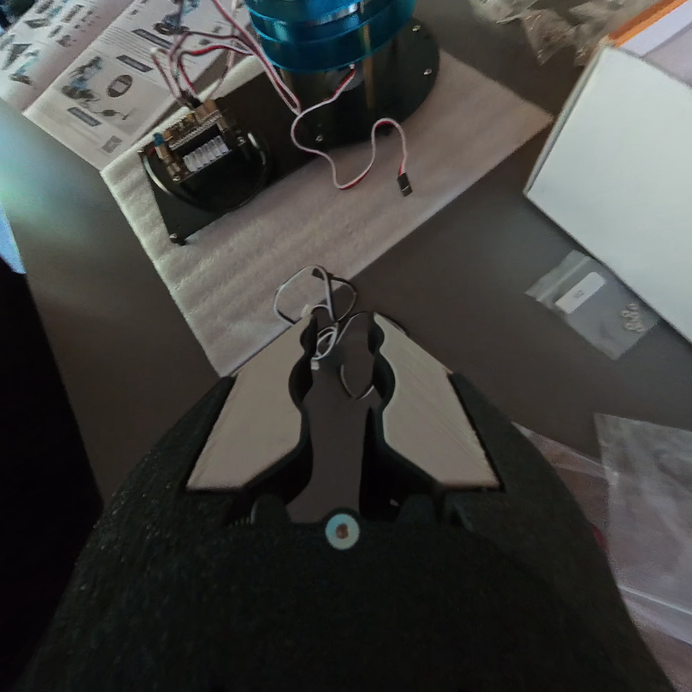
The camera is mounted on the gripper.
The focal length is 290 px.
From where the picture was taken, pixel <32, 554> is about 220 mm away.
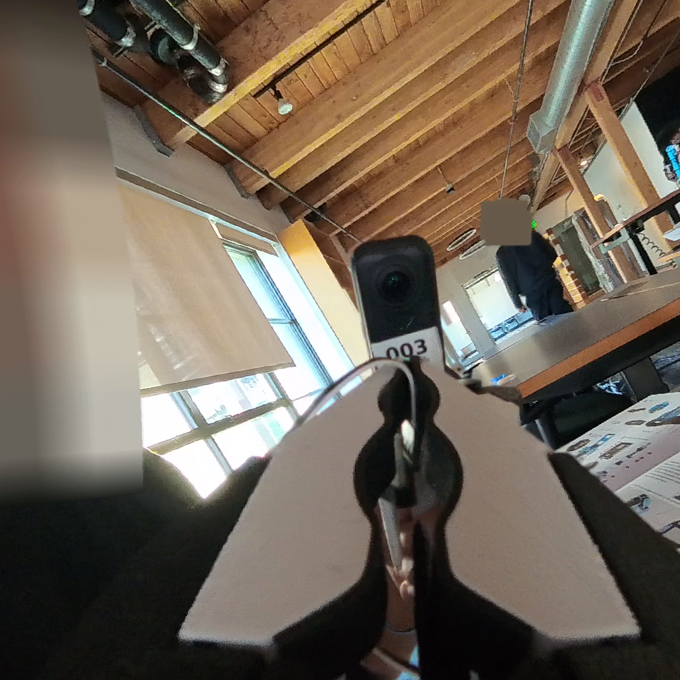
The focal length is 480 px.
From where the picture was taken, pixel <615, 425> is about 577 mm away.
